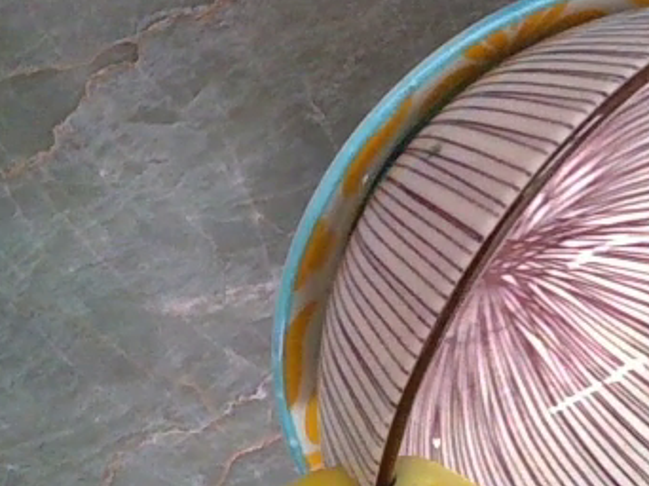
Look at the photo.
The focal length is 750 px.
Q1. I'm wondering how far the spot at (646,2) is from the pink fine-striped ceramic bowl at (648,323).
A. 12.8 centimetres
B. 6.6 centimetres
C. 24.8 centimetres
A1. B. 6.6 centimetres

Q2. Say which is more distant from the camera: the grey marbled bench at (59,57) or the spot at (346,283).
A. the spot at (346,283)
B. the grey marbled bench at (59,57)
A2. B. the grey marbled bench at (59,57)

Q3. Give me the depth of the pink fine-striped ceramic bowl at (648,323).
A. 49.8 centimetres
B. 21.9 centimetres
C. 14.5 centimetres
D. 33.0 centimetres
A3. C. 14.5 centimetres

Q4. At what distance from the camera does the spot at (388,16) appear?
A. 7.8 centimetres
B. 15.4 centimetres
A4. B. 15.4 centimetres

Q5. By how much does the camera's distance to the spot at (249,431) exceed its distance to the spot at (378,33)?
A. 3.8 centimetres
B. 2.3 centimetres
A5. A. 3.8 centimetres

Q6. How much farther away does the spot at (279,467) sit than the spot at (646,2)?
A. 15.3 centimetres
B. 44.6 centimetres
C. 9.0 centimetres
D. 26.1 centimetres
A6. C. 9.0 centimetres

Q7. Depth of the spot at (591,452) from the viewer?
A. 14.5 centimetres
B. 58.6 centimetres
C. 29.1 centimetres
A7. A. 14.5 centimetres

